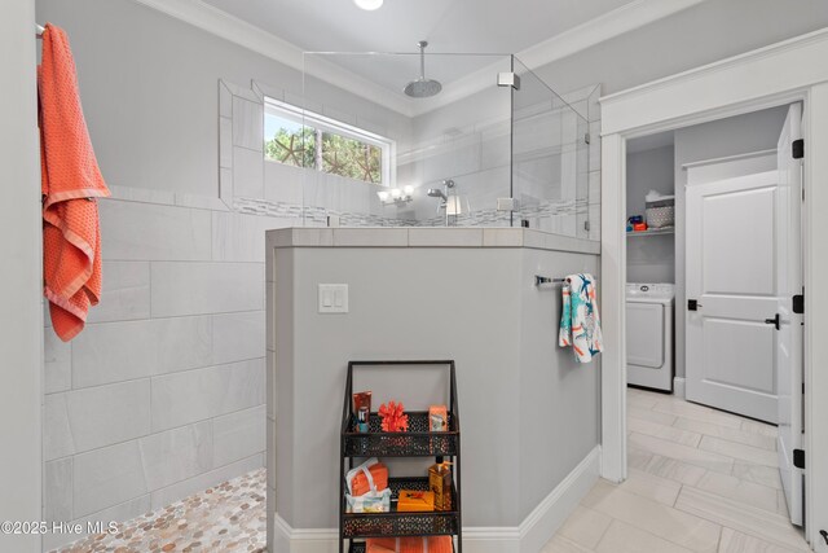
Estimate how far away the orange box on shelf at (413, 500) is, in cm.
144.1
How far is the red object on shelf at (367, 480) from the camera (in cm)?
145.4
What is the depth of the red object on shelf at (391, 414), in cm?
147.7
